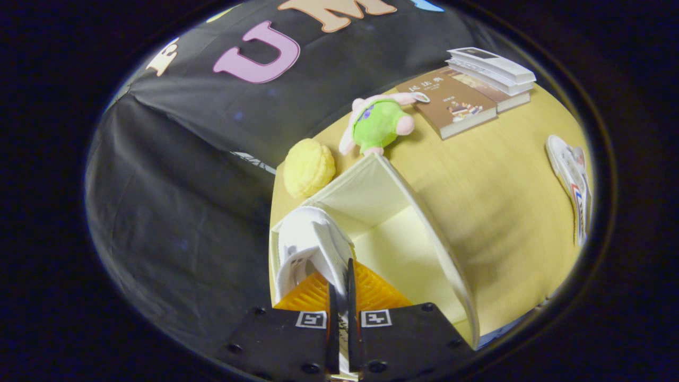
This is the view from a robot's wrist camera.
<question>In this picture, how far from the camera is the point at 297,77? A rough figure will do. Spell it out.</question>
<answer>Four hundred ninety-nine millimetres.</answer>
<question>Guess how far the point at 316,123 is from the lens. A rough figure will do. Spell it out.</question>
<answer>Seven hundred nineteen millimetres.</answer>
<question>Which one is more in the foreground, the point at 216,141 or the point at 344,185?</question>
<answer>The point at 344,185.</answer>
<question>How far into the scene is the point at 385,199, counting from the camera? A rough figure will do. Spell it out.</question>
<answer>Two hundred forty-three millimetres.</answer>
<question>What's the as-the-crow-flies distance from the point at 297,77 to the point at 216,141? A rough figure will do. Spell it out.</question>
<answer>Five hundred forty-eight millimetres.</answer>
